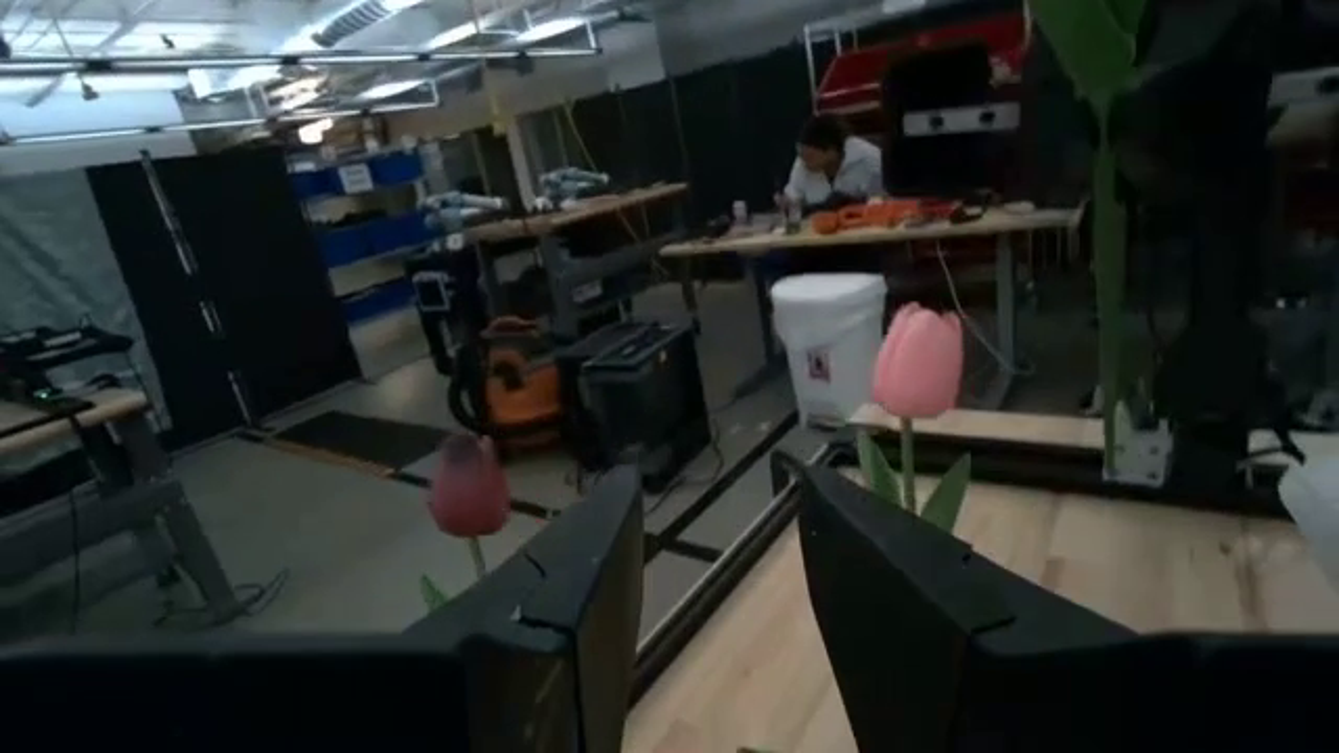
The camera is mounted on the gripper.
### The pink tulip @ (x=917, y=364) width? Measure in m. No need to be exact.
About 0.03m.

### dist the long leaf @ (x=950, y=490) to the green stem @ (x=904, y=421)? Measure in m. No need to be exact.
About 0.03m.

